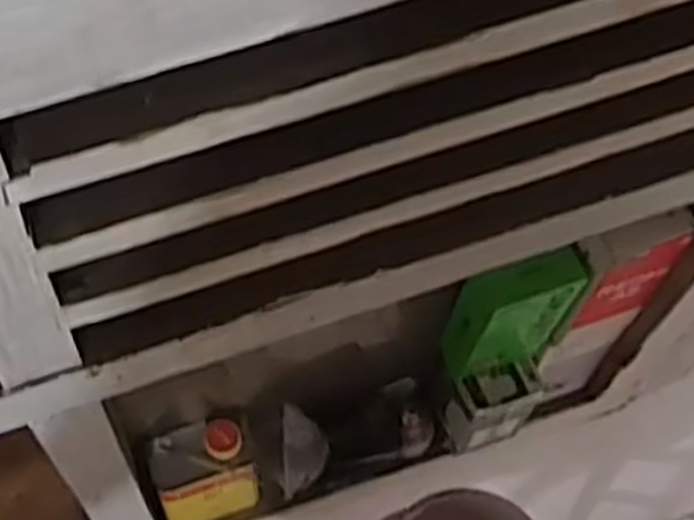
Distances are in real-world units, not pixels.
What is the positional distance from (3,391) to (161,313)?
11.5 centimetres

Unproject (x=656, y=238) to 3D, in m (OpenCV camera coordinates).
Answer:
(0.285, -0.019, 0.950)

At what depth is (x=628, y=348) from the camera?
1.12m

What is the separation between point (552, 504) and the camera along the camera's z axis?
1.94 metres

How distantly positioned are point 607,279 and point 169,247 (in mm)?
518

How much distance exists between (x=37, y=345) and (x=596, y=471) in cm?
144.9

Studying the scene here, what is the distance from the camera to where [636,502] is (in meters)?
2.35

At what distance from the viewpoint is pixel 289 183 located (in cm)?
54.6

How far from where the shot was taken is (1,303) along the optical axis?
0.52 meters

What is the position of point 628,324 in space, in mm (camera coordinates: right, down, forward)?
(306, 73, 1113)

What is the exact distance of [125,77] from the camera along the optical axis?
0.40 meters

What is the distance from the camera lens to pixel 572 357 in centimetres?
116.6

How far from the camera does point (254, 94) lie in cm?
47.1

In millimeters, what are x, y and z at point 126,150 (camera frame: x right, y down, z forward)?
(-105, -52, 450)

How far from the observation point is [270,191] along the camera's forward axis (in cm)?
54.1

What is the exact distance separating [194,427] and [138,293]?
0.47 m
